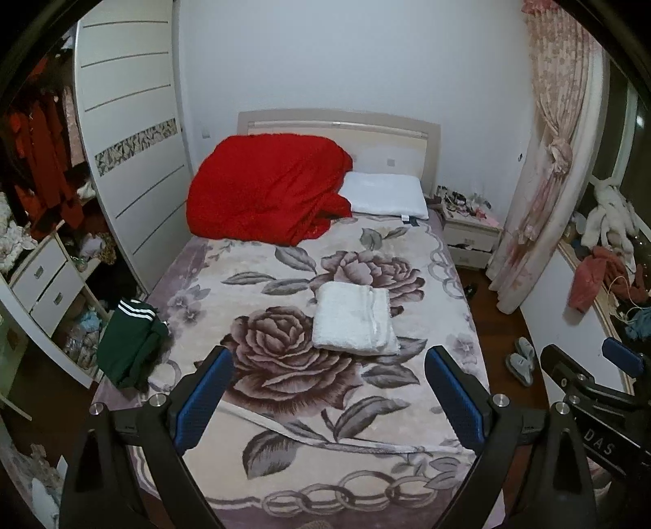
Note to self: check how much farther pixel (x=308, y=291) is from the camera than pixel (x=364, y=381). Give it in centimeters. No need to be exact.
28 cm
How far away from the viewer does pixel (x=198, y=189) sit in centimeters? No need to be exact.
121 cm
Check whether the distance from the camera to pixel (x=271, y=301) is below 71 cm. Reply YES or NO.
NO
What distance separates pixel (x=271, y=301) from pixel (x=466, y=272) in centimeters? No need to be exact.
155 cm
